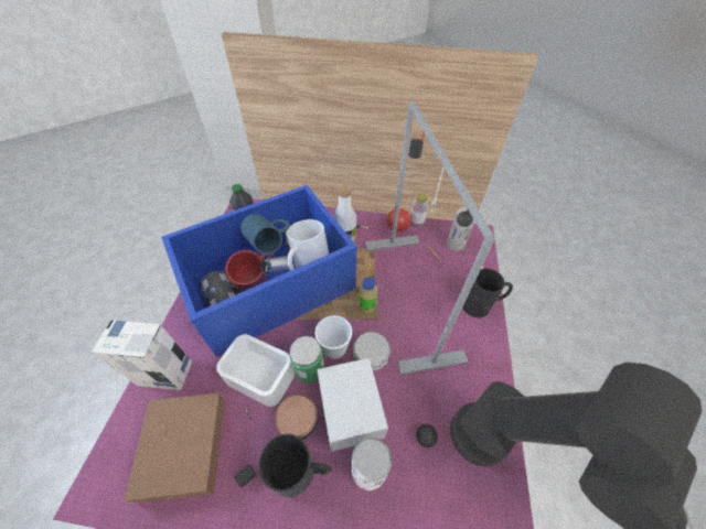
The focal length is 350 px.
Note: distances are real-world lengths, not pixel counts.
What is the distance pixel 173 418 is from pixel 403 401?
0.47 metres

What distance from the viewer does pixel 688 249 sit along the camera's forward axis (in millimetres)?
2111

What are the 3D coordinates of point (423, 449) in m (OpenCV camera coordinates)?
(0.140, 0.369, 0.696)

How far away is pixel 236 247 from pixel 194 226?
5.24 inches

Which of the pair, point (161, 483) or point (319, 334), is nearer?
point (161, 483)

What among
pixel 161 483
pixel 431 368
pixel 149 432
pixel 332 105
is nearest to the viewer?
pixel 161 483

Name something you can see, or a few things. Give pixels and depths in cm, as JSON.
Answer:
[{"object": "box", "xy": [351, 403], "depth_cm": 66.9}, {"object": "bottle", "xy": [367, 295], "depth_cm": 82.9}, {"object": "can", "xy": [371, 463], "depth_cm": 57.2}, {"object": "bin", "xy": [256, 369], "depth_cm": 79.1}]

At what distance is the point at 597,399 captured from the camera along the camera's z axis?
399 mm

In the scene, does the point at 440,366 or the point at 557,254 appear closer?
the point at 440,366

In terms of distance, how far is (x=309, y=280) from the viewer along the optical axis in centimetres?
79.5

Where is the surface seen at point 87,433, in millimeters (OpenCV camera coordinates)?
(-1100, 702, 1447)

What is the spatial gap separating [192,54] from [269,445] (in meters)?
1.92

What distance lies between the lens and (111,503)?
2.088 ft

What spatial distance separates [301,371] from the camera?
2.366 feet

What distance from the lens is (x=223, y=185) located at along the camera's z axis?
8.037 feet

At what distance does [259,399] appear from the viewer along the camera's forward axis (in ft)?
2.38

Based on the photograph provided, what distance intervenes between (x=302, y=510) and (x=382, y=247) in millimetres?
652

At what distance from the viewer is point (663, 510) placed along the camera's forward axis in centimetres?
36.1
